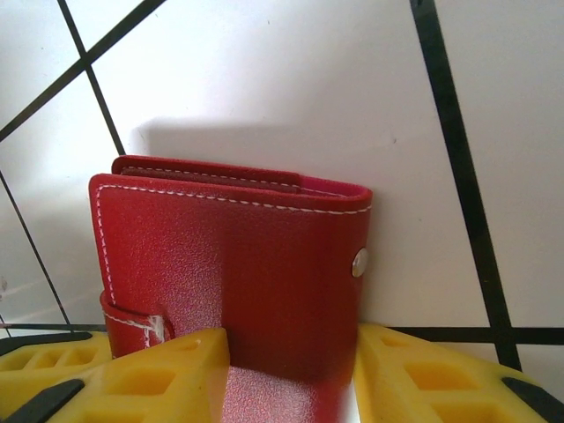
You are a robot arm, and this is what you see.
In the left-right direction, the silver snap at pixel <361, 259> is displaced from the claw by 16 millimeters to the right.
